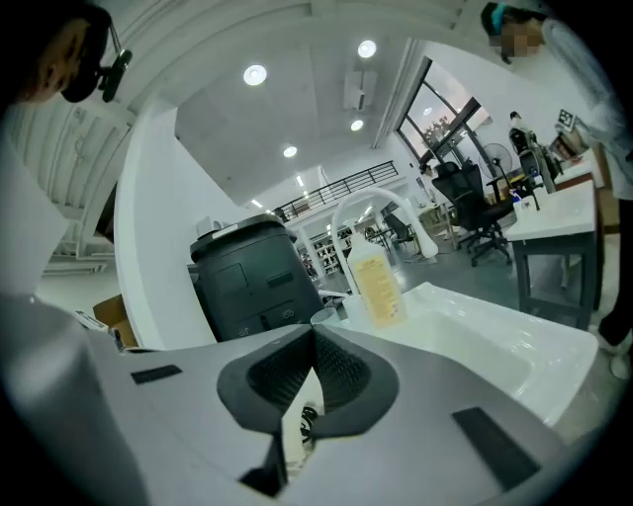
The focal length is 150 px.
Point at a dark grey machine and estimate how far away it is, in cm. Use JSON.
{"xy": [253, 285], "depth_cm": 64.3}
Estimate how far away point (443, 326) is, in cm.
27.0
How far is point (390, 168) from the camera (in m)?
5.277
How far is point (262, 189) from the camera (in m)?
5.898
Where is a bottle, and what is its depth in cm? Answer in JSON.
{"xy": [368, 261], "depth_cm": 34.9}
